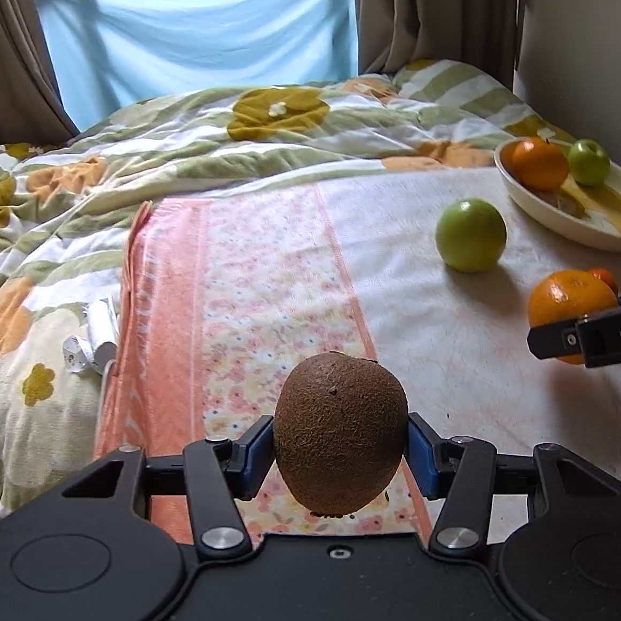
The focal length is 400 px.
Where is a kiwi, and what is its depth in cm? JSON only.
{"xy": [342, 411], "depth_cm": 12.6}
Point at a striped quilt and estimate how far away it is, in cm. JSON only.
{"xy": [30, 223], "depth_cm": 70.3}
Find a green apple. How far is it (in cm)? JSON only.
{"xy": [469, 231], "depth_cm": 26.2}
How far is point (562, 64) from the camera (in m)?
0.95
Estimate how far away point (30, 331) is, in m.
0.51
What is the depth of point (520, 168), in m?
0.35
